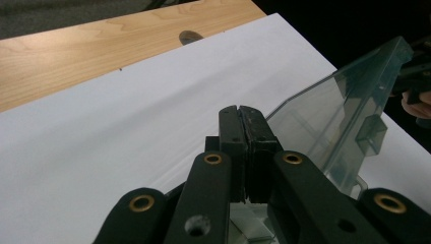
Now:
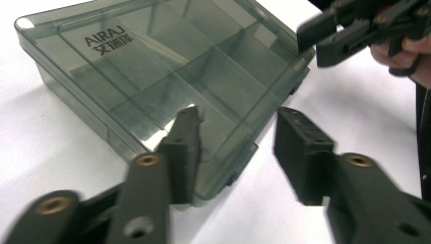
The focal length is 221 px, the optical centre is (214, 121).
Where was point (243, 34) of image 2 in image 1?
hidden
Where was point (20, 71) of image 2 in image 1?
hidden
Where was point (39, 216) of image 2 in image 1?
on the gripper
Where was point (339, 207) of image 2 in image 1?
on the gripper
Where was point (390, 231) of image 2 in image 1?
on the gripper
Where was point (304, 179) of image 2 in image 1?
on the gripper
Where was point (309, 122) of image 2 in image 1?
on the gripper
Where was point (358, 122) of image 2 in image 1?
hidden
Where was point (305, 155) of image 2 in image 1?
on the gripper
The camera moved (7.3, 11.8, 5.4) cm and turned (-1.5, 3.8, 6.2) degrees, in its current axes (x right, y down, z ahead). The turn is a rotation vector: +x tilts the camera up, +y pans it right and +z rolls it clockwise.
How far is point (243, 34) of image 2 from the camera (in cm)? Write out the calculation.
In image 1: hidden, so can't triangulate
Depth ≈ 20.0 cm
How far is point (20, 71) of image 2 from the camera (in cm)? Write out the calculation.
In image 1: hidden, so can't triangulate
Depth ≈ 14.4 cm
